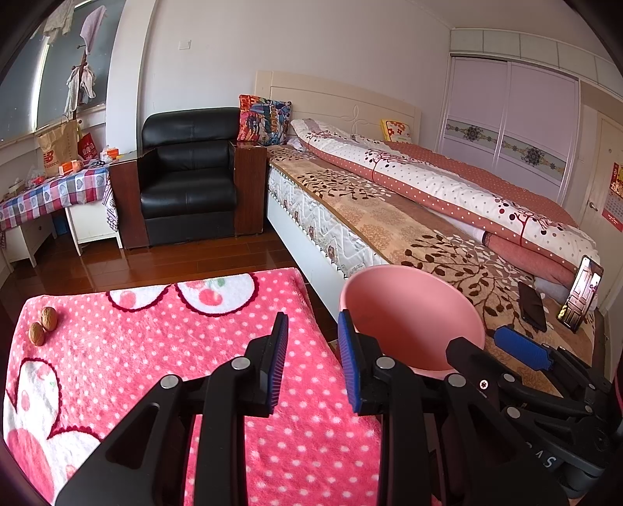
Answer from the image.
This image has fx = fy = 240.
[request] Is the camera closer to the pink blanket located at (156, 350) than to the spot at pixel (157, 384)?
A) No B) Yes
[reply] A
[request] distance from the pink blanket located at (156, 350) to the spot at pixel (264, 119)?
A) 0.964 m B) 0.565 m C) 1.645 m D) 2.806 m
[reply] C
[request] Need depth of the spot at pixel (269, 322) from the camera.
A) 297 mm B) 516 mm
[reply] A
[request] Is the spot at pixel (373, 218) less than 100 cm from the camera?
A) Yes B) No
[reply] A
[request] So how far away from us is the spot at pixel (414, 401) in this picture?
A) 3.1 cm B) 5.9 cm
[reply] B
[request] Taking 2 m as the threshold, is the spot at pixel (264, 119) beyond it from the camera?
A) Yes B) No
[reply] B
